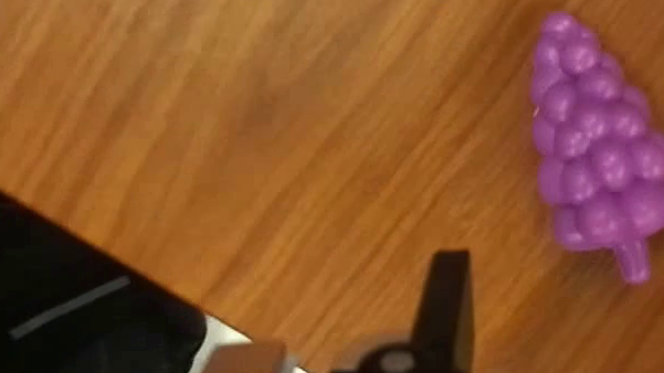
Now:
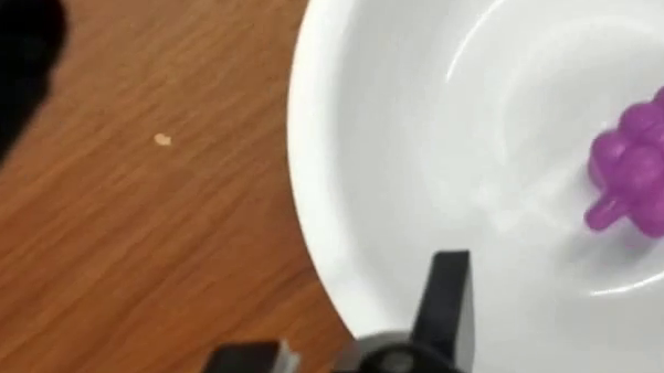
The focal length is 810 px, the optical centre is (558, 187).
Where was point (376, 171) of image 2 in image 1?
out of view
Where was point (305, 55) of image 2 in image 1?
out of view
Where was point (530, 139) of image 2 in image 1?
out of view
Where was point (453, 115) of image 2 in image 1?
out of view
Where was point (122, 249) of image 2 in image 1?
out of view
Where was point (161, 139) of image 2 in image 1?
out of view
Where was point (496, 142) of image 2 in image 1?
out of view
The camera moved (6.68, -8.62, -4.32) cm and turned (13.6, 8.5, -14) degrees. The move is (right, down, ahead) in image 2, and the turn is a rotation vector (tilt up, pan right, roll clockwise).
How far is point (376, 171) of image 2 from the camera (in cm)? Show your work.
In image 1: out of view, so can't triangulate
Depth ≈ 25.7 cm
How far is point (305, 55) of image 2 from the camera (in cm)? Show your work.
In image 1: out of view, so can't triangulate
Depth ≈ 22.3 cm
